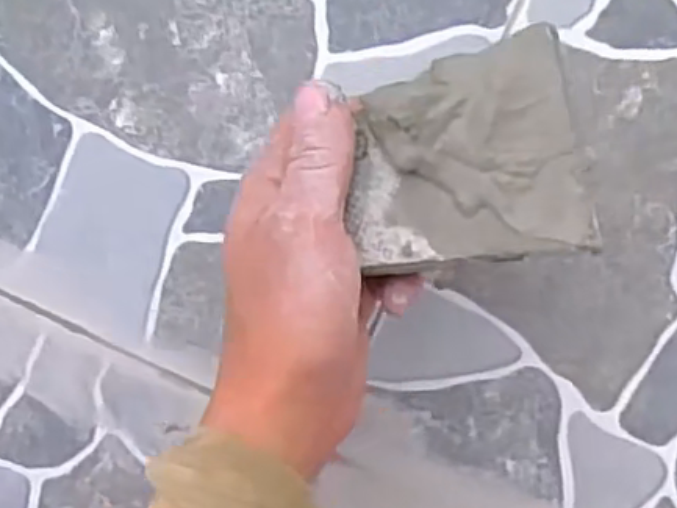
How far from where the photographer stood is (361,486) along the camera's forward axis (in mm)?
431

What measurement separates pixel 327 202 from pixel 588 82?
167 mm

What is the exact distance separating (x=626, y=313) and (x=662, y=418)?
5.0 centimetres

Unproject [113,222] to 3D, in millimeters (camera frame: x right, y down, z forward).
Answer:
(-109, -15, 444)

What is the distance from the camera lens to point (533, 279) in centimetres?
41.8

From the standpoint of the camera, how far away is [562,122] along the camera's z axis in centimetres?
31.2

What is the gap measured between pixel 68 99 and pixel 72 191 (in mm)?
46

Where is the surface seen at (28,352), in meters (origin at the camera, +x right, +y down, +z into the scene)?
(-0.153, 0.049, 0.451)

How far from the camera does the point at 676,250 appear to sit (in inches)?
16.34

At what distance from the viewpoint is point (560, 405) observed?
419 mm

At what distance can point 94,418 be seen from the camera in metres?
0.45

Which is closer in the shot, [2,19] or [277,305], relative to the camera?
[277,305]

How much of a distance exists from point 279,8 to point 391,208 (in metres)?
0.15

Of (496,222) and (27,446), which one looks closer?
(496,222)

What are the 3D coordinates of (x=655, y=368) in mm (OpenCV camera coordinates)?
(144, 52, 417)

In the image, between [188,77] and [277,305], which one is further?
[188,77]

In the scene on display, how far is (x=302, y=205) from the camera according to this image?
0.31 m

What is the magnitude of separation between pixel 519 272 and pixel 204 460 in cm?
18.0

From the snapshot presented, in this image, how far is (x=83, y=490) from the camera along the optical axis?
44.5 centimetres

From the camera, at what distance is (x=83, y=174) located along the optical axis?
0.45 meters

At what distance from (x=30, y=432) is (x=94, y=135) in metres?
0.15
